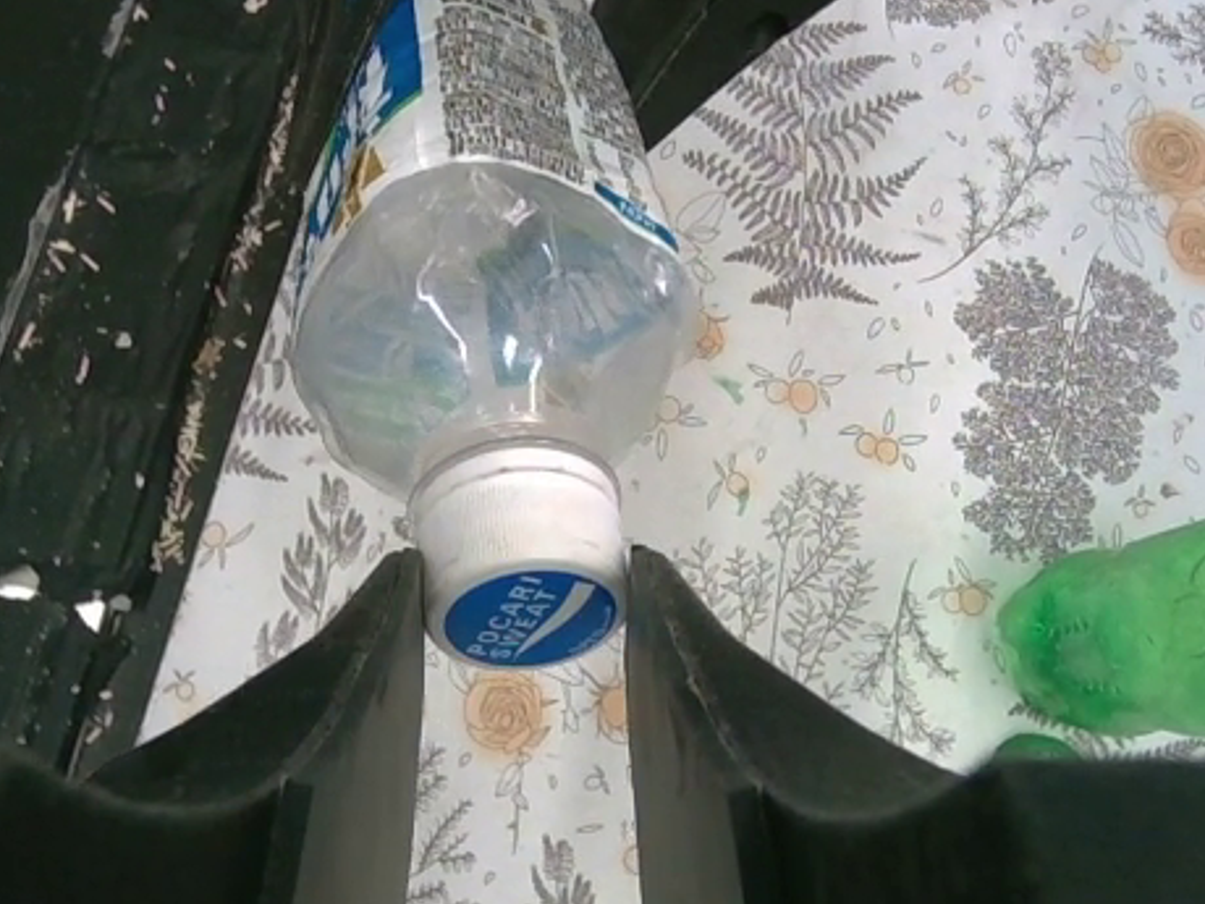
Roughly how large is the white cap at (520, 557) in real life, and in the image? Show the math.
Actual size ≈ 3.2 cm
Endpoints: (507, 447), (534, 663)
Apparent size = √((534 - 507)² + (663 - 447)²) = 218 px
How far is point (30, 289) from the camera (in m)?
0.37
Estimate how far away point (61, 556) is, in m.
0.35
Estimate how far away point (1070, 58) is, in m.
0.43
